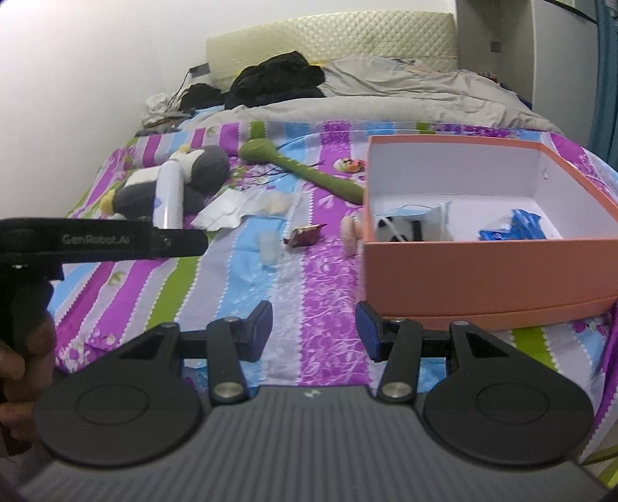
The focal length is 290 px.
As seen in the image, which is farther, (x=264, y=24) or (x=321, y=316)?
(x=264, y=24)

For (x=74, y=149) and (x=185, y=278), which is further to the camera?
(x=74, y=149)

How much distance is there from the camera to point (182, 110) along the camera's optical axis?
1.672 metres

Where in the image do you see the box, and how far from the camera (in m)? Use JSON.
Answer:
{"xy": [483, 270], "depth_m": 0.213}

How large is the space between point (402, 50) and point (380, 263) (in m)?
1.975

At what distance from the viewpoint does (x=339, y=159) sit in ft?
2.128

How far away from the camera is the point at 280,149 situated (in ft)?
2.475

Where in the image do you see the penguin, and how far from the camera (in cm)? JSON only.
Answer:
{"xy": [197, 169], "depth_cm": 57.6}

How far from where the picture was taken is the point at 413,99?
0.752 m

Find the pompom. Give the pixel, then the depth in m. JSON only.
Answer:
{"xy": [350, 236], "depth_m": 0.359}

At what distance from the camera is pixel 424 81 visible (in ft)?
3.131

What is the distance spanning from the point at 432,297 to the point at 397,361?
19.4 cm

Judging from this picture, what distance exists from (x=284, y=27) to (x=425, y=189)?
1808mm

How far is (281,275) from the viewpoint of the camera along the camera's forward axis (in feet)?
1.252

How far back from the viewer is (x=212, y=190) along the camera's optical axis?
621mm

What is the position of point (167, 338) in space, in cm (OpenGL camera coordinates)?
(-4.3, -3.0, -7.4)

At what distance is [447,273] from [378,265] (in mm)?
60

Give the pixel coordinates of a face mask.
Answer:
(410, 212)

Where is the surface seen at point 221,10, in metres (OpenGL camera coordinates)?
(-0.682, 1.696, -1.548)

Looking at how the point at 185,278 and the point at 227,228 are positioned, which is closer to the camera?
the point at 185,278

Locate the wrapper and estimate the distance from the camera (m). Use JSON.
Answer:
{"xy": [305, 236], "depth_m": 0.420}

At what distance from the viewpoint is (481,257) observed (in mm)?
207
